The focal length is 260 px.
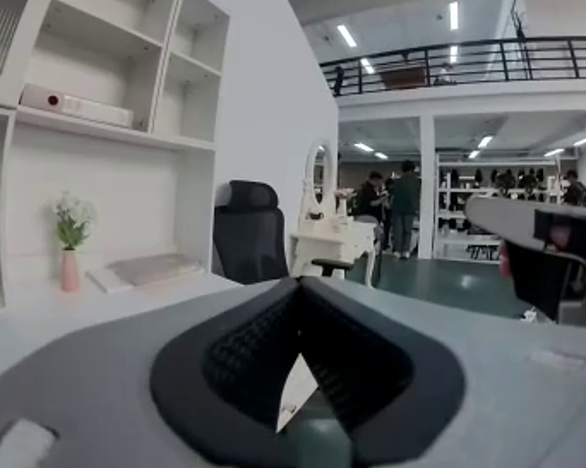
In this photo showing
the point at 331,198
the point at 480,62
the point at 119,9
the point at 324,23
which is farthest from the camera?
the point at 324,23

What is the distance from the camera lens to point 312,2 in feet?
12.884

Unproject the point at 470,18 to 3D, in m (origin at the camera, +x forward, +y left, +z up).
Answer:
(3.534, -3.977, 4.396)

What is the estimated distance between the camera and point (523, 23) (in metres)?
2.841

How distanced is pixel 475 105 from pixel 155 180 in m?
4.706

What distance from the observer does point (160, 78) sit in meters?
0.708

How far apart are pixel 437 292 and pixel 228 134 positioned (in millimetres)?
3032

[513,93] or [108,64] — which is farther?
[513,93]

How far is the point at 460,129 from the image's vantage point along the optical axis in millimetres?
4562

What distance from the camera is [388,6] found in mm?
3509

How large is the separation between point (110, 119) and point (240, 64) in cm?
99.5

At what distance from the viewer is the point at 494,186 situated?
3.940m

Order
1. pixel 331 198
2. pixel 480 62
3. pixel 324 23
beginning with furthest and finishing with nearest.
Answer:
pixel 324 23 > pixel 480 62 > pixel 331 198

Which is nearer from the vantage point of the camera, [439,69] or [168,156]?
[168,156]

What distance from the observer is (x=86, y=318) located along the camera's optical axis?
0.607 m

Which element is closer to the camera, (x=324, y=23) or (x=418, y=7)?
(x=418, y=7)

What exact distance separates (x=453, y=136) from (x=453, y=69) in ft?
5.006

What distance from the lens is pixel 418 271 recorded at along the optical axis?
3.801 meters

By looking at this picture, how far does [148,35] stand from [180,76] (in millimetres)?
231

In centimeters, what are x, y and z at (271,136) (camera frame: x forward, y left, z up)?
(170.1, 15.6, 67.2)

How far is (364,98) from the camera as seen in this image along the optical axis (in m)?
4.090

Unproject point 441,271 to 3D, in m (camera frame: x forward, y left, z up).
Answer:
(3.773, -2.244, -0.684)

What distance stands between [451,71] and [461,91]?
794 mm
